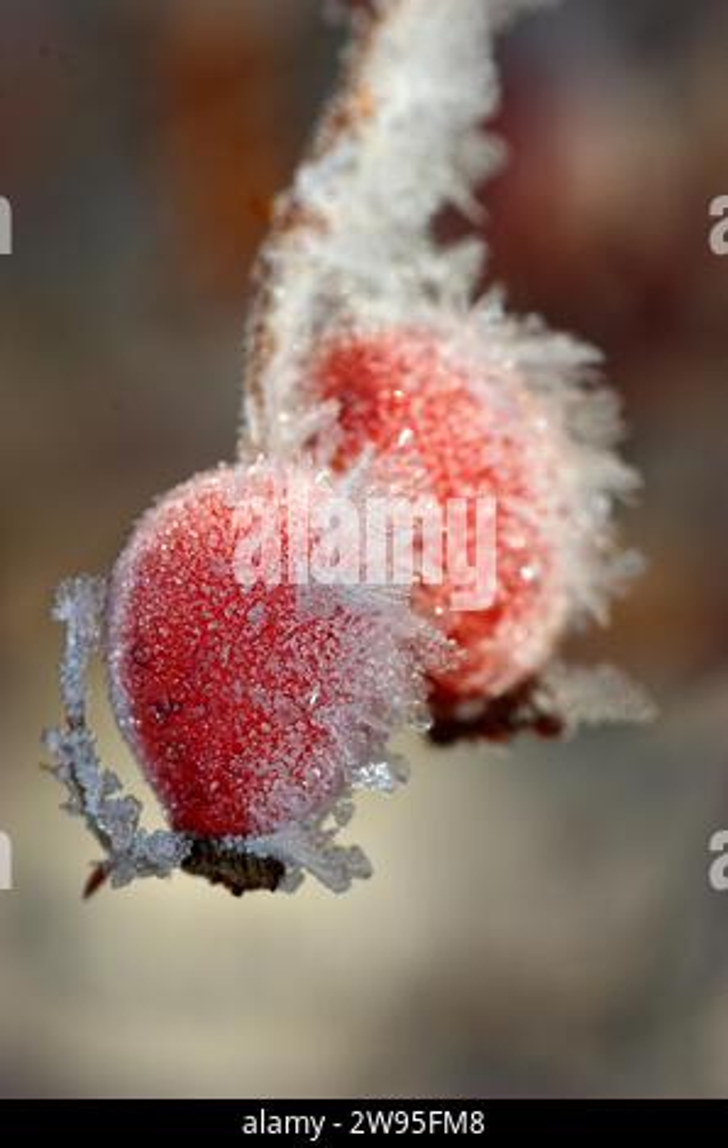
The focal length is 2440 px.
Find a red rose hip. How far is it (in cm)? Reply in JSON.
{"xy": [245, 663], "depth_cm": 7.9}
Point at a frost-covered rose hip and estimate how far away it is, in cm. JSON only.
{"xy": [467, 455], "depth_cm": 8.9}
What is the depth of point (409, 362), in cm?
9.1
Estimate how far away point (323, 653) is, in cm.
7.9
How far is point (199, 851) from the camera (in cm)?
8.2
